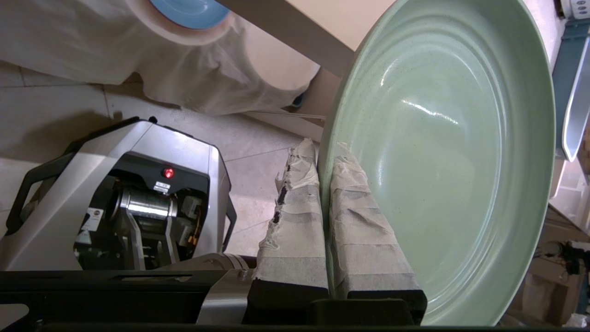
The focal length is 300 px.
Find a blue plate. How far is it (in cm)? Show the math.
Position in the image: (197, 14)
Endpoints: (163, 14), (227, 14)
Apparent size = 227 - 163 = 64 px
True size: about 12.1 cm
Distance from the camera = focal length * true size / apparent size = 300 * 12.1 / 64 = 56.7 cm
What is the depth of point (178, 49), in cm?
59.5
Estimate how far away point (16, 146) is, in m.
0.82
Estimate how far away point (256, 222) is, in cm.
139.6
